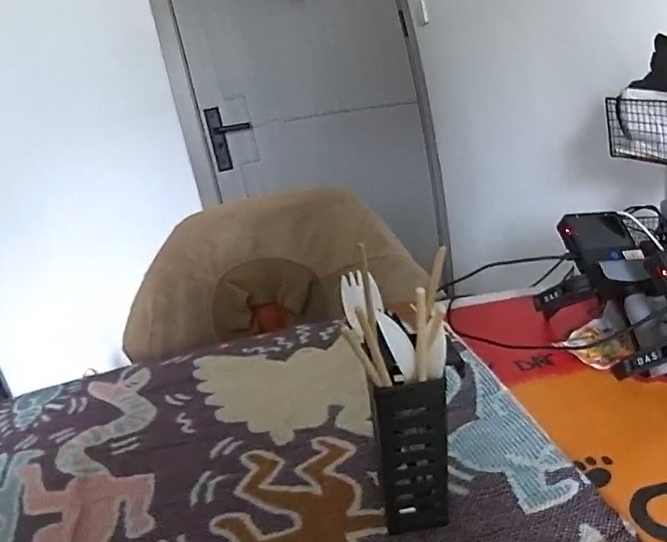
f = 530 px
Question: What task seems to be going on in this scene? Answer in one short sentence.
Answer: Utensils seem to be getting sorted or placed in a holder on the table.

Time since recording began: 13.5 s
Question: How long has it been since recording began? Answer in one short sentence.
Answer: It has been 13.5 seconds since recording began.

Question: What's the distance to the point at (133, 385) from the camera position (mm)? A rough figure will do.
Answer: The point at (133, 385) sits about 618 mm away.

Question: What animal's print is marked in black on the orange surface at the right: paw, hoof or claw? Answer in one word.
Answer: Paw

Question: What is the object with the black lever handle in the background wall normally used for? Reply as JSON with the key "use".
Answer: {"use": "entering, leaving or closing off a room"}

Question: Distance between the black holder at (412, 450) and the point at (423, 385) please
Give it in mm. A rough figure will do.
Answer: That's roughly 46 mm.

